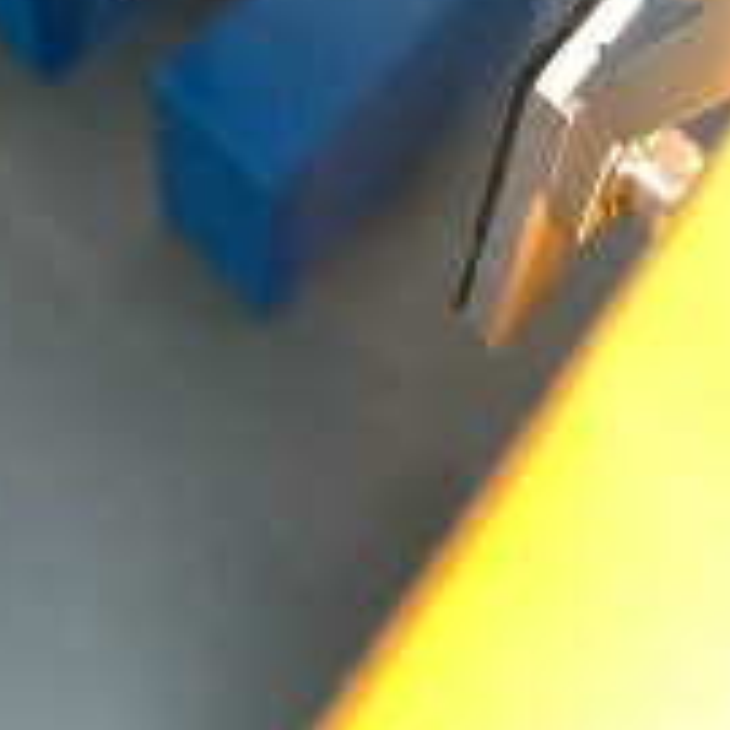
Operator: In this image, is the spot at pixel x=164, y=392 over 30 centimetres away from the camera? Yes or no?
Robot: no
